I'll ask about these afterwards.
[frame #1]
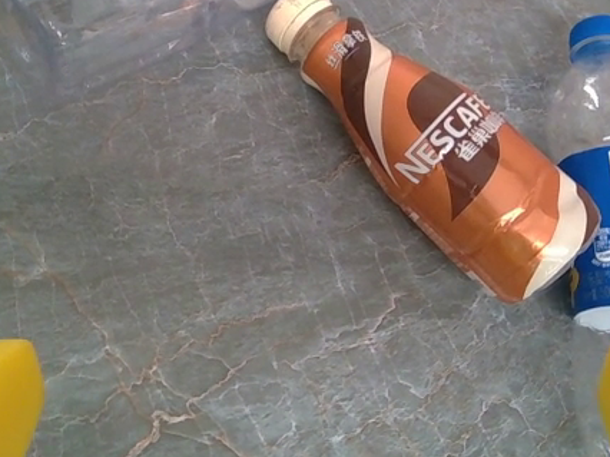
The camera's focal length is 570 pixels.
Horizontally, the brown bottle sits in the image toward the right.
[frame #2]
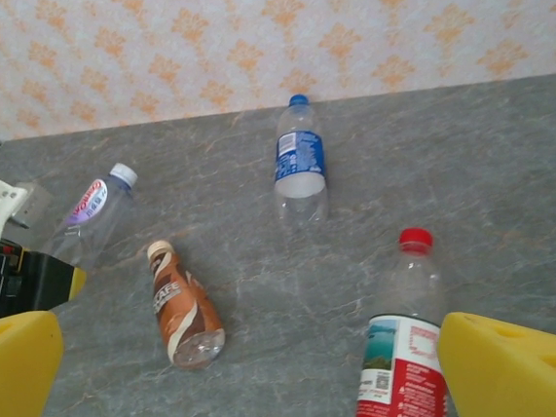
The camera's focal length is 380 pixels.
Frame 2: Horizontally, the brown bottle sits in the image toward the left.
